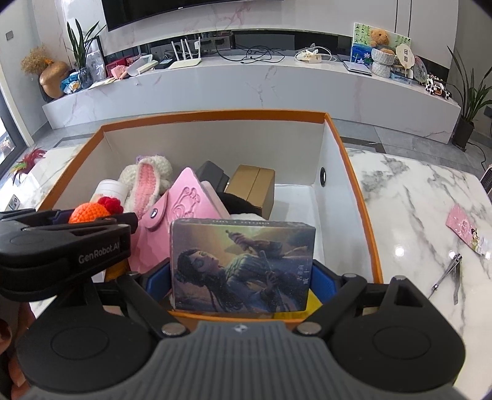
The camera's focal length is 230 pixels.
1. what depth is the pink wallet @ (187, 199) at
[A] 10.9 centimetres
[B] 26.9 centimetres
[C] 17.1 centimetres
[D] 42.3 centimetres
C
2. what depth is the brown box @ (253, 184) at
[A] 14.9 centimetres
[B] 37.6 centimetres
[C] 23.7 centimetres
C
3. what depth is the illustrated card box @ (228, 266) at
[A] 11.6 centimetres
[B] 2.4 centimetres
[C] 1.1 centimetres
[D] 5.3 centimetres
A
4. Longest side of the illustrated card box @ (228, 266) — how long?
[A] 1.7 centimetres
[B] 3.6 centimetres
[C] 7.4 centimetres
C
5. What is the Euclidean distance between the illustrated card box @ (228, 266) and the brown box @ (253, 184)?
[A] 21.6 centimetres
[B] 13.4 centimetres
B
